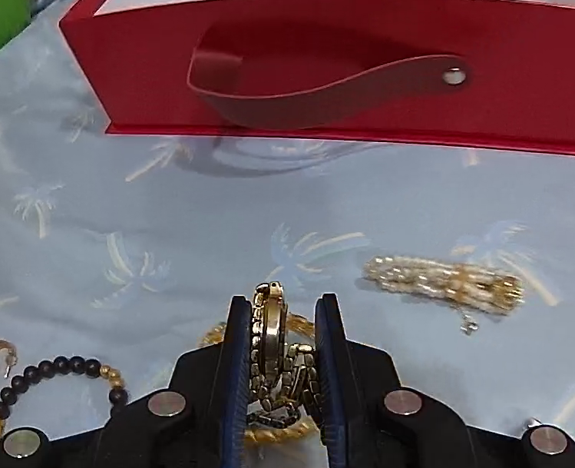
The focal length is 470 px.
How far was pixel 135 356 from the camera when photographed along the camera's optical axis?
0.193 meters

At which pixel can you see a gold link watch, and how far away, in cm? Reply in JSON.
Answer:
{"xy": [275, 356], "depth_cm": 11.1}

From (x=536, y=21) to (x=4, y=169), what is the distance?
34.8 centimetres

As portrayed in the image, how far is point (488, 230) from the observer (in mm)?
212

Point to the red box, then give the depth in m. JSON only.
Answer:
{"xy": [360, 79], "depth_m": 0.213}

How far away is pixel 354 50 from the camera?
221 mm

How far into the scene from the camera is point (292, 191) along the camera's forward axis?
24.8 centimetres

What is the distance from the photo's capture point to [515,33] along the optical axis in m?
0.188

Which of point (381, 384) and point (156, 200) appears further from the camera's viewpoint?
point (156, 200)

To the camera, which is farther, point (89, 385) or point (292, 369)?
point (89, 385)

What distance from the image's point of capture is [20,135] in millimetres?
331

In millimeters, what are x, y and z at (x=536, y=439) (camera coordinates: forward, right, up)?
(65, 40, -34)

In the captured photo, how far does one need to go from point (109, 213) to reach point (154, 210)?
0.095 ft

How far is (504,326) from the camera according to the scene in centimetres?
17.8

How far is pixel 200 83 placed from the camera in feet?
0.752

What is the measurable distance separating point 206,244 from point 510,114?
0.569 ft

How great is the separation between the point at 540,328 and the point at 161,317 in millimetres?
163

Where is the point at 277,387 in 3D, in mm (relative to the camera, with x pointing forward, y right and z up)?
(111, -2, -37)

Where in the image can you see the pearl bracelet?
(444,283)

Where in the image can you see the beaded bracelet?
(61, 383)
